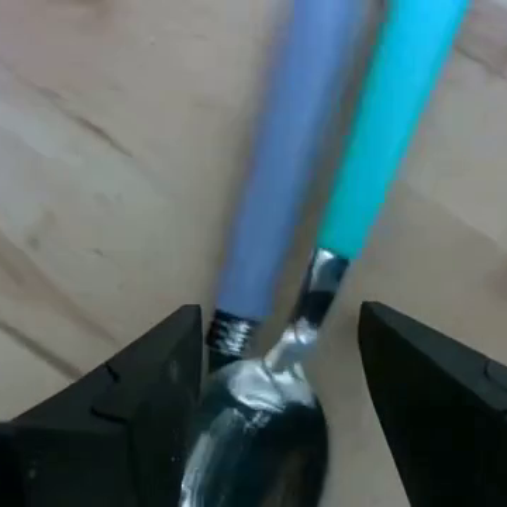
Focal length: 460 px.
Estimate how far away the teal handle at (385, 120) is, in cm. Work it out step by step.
Physical size ≈ 1.3 cm
Edges: (357, 109), (413, 132)
Size in the image = √((413 - 357)² + (132 - 109)²) = 61 px
Depth = focal length · physical size / size in the image = 460 · 1.3 / 61 = 9.8 cm
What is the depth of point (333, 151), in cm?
11.6
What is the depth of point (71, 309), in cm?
12.3
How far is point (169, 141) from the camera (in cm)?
12.2
